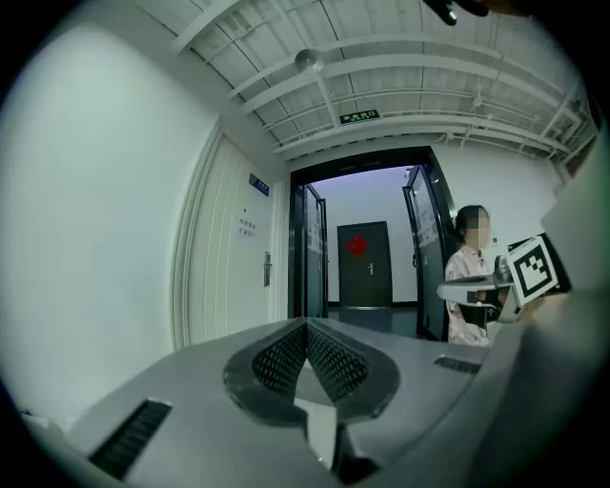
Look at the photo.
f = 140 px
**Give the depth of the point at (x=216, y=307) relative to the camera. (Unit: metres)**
0.825 m

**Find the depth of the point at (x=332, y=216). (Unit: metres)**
4.237 m

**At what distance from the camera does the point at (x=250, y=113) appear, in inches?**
47.2 in

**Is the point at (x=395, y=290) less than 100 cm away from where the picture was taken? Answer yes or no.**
no

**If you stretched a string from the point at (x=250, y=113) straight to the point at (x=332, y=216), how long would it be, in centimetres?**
341.6 cm

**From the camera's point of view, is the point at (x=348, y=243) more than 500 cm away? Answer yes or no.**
no

